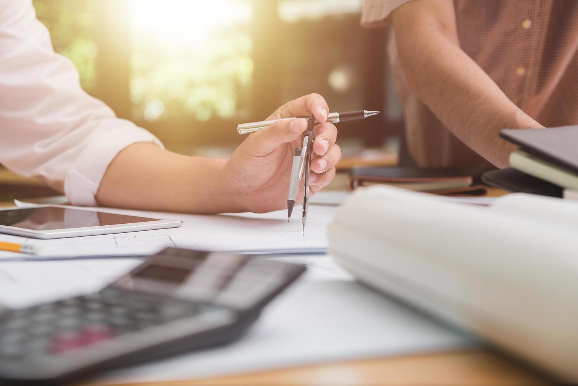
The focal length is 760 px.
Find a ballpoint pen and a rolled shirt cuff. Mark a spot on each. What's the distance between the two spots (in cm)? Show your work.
Ballpoint pen: at (329, 119), depth ≈ 74.4 cm
Rolled shirt cuff: at (100, 160), depth ≈ 79.7 cm
Difference in the image plane ≈ 24.0 cm
Depth difference = 79.7 - 74.4 = 5.3 cm
Distance = √(difference in the image plane² + depth difference²) = √(24.0² + 5.3²) = 24.6 cm
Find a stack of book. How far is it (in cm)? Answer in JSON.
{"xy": [416, 180], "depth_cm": 86.4}
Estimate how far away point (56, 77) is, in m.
0.834
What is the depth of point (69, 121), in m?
0.818
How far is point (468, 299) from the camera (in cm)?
42.3
